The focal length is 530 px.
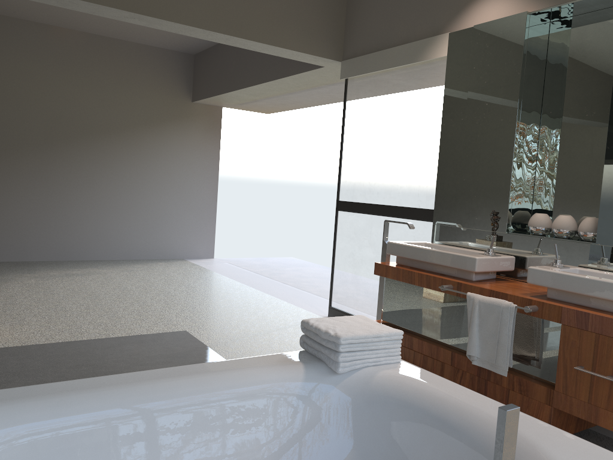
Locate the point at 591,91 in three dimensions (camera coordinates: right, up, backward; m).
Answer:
(1.64, 0.77, -3.07)

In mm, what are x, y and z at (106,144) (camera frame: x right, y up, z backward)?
(-2703, 1083, -7187)

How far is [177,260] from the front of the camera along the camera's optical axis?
303 inches

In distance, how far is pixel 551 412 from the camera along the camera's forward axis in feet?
8.22

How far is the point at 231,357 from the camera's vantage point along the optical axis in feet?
11.8

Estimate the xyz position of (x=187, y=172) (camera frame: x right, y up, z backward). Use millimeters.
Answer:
(-1763, 766, -7838)

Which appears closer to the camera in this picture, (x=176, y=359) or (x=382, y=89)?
(x=176, y=359)

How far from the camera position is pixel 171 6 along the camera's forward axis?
12.7 ft

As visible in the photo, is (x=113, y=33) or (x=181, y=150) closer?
(x=113, y=33)

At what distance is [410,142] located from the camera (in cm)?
661

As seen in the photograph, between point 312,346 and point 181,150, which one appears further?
point 181,150

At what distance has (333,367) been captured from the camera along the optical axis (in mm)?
1989

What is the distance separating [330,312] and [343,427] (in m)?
2.98

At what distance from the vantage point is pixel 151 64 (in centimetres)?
741

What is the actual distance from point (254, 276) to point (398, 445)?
16.7ft

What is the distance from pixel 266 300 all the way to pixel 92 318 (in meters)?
1.74

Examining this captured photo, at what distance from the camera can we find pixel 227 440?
1775 millimetres

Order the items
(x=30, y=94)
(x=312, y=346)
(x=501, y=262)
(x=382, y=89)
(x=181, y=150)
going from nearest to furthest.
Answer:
(x=312, y=346)
(x=501, y=262)
(x=30, y=94)
(x=181, y=150)
(x=382, y=89)

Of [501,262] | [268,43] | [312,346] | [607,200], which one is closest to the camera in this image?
[312,346]

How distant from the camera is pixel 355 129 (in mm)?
7486

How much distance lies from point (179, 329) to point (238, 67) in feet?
11.8

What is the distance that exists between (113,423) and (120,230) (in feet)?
20.2

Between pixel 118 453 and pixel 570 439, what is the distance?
4.35ft
